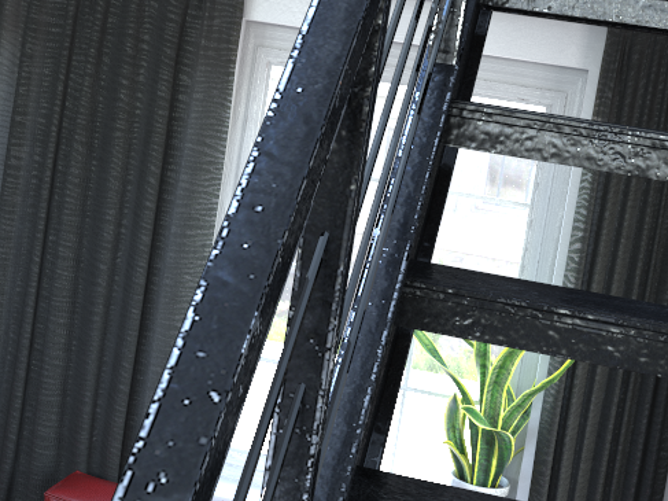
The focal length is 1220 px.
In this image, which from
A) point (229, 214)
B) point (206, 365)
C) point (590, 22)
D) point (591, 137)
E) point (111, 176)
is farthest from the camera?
point (111, 176)

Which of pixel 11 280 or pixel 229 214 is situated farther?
pixel 11 280

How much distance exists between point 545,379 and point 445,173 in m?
2.60

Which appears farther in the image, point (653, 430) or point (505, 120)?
point (653, 430)

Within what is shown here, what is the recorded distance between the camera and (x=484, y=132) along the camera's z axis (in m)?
1.35

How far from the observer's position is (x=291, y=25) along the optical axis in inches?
157

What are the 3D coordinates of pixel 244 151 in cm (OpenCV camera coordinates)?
(-31, -34, 418)

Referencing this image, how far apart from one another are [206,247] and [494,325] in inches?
116

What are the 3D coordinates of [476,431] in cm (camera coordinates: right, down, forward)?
(46, 58, 397)

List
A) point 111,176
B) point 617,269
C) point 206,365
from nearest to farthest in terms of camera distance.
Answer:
point 206,365
point 617,269
point 111,176

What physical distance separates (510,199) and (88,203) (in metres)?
1.42

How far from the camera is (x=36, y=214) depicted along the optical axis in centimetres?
414

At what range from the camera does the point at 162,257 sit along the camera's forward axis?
161 inches

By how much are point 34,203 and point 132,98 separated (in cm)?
51

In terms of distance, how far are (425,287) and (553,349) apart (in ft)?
0.44

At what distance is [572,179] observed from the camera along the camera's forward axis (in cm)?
387

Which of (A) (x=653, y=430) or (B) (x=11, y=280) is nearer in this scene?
(A) (x=653, y=430)

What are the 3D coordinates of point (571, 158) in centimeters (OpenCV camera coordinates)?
(26, -10, 134)

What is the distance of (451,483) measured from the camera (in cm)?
402

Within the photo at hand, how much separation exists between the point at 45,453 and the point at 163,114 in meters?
1.24

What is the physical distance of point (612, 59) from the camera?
371 centimetres

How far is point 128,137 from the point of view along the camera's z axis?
4023 mm

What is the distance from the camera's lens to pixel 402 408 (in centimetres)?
419
